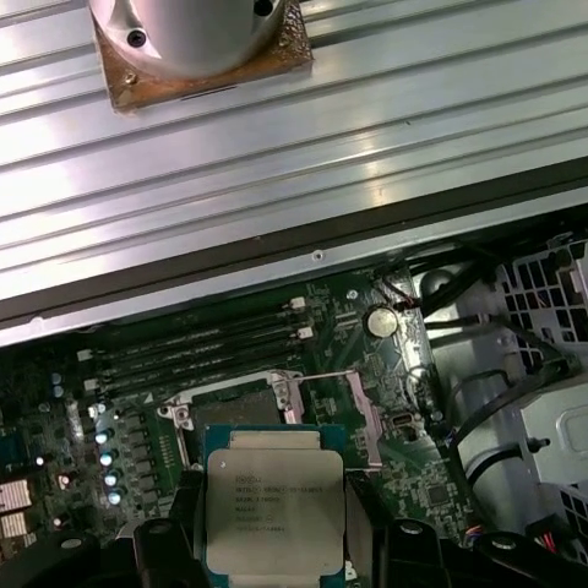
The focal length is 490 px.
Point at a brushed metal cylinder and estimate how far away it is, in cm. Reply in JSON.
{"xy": [172, 39], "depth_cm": 32.2}
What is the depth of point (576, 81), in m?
0.37
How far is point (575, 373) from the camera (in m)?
0.27
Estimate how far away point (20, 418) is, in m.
0.34
